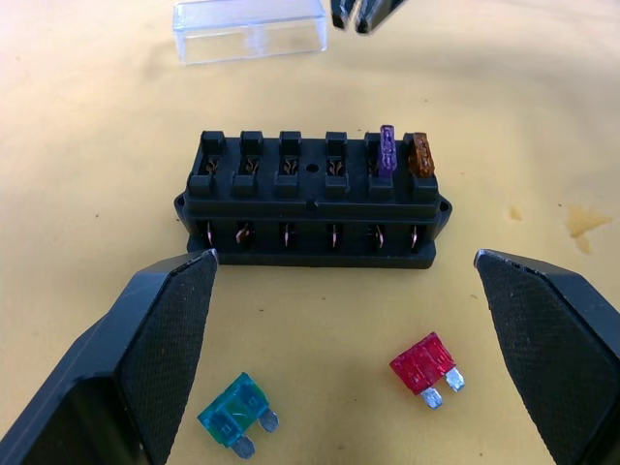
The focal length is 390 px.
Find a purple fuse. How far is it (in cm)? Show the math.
Location: (387, 150)
Edges: (387, 178), (389, 125)
Apparent size = sqrt((389 - 387)^2 + (178 - 125)^2) = 53 px
Physical size: about 2.0 cm
Depth = focal length * physical size / apparent size = 390 * 2.0 / 53 = 14.7 cm
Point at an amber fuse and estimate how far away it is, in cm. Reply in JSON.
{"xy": [420, 154], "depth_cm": 14.0}
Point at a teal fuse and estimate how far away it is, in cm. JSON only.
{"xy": [235, 415], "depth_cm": 11.6}
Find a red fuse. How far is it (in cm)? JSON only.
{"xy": [424, 363], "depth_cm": 12.4}
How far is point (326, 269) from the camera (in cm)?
15.4
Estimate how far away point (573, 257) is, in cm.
15.2
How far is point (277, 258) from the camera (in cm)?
15.1
